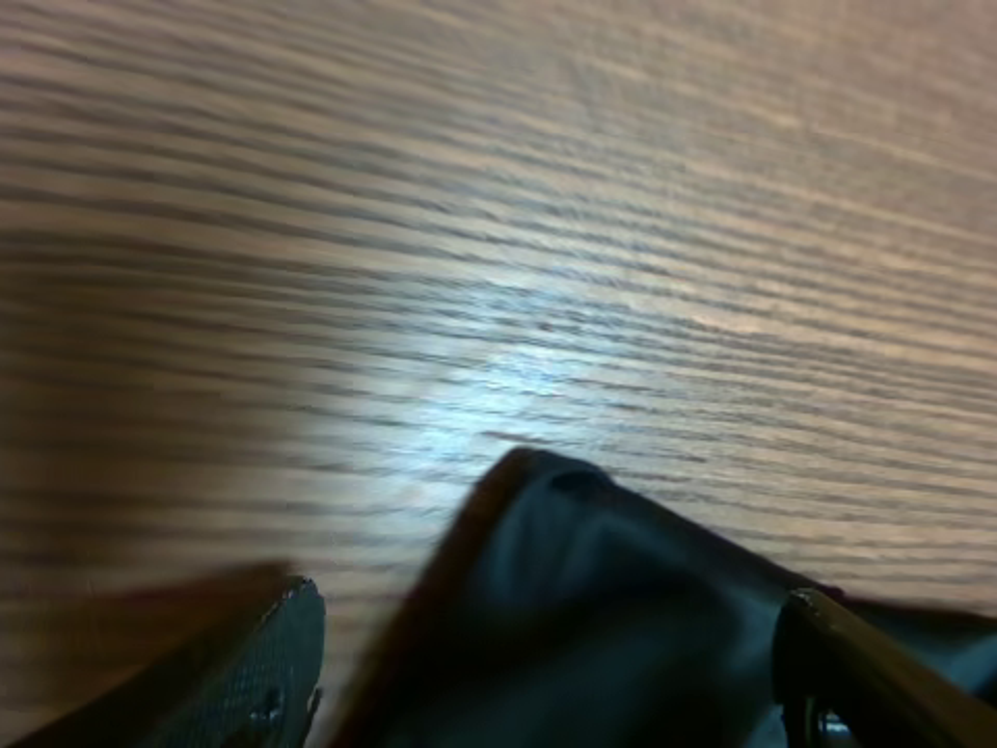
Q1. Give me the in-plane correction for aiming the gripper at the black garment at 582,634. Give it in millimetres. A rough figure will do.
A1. 6mm to the right and 17mm down.

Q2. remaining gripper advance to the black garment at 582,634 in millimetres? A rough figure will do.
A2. 12mm.

